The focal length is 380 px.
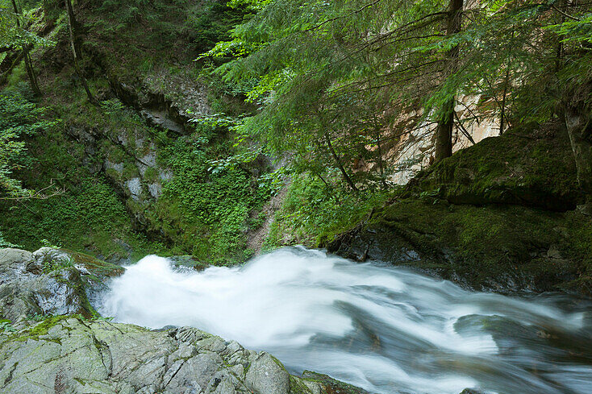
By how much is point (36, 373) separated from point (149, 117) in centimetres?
1246

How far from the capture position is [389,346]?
14.2 ft

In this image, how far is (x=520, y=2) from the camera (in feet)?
16.5

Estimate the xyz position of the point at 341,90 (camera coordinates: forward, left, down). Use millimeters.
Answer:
(6114, -674, -1661)

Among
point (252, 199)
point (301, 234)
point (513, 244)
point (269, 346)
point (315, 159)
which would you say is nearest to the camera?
point (269, 346)

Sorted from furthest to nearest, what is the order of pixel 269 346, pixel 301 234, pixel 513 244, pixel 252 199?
pixel 252 199 > pixel 301 234 > pixel 513 244 > pixel 269 346

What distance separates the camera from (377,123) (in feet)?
22.8

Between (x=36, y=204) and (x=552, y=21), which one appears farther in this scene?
(x=36, y=204)

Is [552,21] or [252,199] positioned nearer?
[552,21]

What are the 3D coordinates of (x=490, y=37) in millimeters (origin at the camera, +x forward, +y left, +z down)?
(4493, -2100, -1753)

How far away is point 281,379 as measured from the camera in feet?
8.78

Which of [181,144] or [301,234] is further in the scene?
[181,144]

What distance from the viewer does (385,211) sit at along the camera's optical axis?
657 cm

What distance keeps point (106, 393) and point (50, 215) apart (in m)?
12.7

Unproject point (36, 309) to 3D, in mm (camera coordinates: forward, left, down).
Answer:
(4457, 3242, 1410)

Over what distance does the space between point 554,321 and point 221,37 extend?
1256 centimetres

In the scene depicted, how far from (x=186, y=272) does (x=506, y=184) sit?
569cm

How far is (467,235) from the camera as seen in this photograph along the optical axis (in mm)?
5672

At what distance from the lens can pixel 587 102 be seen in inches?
209

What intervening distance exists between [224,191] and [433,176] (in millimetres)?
7675

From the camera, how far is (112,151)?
44.7 feet

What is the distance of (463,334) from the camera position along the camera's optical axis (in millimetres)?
4515

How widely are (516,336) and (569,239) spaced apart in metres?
1.65
